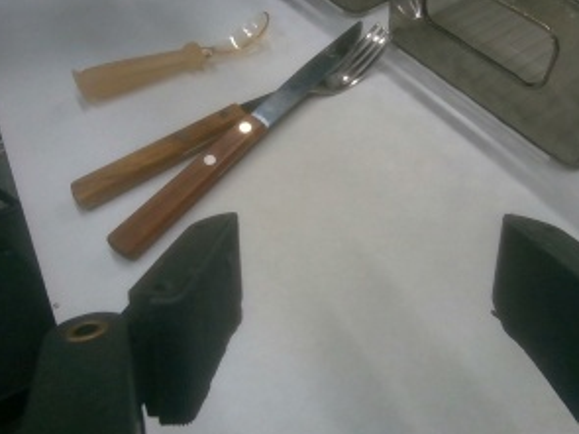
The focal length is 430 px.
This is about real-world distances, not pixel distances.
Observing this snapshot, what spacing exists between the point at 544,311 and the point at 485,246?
0.119 metres

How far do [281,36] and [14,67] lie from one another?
184mm

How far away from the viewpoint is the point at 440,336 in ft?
0.558

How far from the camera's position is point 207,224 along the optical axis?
3.78 inches

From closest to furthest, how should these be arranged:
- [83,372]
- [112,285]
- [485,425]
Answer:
[83,372] → [485,425] → [112,285]

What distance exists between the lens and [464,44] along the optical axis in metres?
0.221

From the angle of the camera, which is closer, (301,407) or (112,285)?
(301,407)

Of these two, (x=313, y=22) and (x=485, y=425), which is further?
(x=313, y=22)

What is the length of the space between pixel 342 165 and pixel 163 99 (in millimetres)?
125

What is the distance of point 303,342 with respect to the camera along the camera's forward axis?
6.96 inches

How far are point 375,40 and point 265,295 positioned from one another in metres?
0.177

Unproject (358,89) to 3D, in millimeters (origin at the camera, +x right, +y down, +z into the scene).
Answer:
(42, -78, 257)

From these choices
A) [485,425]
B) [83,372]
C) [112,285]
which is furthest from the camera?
[112,285]

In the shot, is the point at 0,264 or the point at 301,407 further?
the point at 0,264

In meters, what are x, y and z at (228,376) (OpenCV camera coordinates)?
(-0.024, 0.063, 0.173)

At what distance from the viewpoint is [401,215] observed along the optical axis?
204mm

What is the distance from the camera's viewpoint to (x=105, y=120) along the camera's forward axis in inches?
10.53

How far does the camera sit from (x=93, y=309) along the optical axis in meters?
0.198

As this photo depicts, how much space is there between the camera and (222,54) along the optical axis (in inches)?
11.49

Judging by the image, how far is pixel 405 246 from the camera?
0.638 ft

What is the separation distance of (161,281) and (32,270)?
0.664 feet

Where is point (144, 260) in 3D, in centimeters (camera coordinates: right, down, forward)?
(-6.8, 2.0, 20.8)
